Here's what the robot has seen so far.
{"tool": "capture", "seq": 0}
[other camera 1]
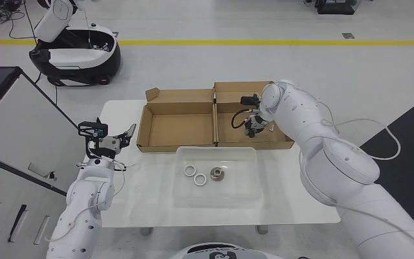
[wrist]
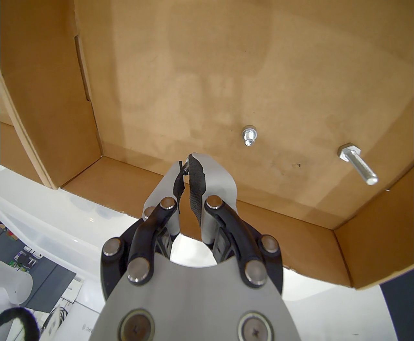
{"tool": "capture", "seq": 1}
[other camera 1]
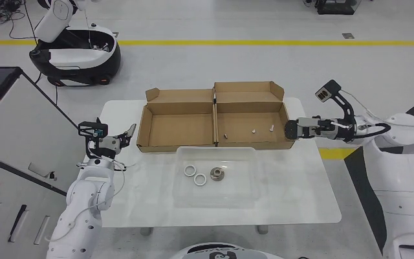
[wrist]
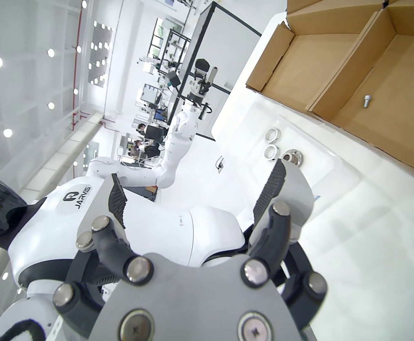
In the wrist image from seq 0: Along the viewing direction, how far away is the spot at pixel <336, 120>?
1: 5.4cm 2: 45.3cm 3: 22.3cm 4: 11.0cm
4
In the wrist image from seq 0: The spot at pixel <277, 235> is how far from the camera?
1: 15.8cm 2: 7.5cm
1
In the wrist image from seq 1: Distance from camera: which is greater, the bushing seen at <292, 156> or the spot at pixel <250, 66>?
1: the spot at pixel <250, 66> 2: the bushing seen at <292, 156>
1
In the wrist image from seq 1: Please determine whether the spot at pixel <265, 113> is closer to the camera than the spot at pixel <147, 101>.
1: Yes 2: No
1
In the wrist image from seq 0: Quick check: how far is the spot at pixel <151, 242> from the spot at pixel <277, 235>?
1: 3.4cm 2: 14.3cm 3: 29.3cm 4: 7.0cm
2
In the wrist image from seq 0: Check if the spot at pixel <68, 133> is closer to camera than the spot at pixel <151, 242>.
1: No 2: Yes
1
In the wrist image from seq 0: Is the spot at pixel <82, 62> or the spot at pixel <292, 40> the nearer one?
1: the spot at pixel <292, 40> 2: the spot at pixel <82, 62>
1
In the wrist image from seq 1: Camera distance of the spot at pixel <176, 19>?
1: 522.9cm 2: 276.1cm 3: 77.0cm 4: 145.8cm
1
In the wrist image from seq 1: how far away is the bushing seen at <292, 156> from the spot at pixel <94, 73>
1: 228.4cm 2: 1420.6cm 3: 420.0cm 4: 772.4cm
4
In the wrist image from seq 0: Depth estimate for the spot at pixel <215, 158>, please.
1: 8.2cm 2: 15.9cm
2
